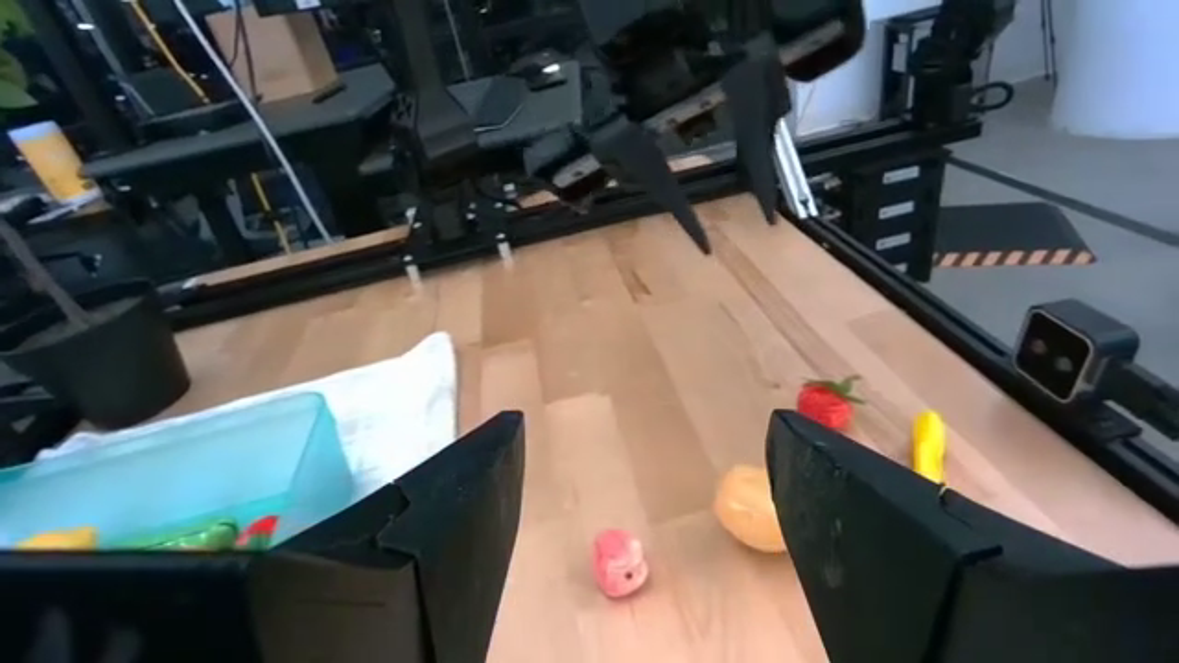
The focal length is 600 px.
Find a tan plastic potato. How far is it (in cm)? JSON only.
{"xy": [743, 507], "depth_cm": 28.8}
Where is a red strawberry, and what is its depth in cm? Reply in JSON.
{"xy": [824, 396], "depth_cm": 34.8}
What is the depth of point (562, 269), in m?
0.624
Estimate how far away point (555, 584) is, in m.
0.307
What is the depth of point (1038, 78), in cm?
355.1
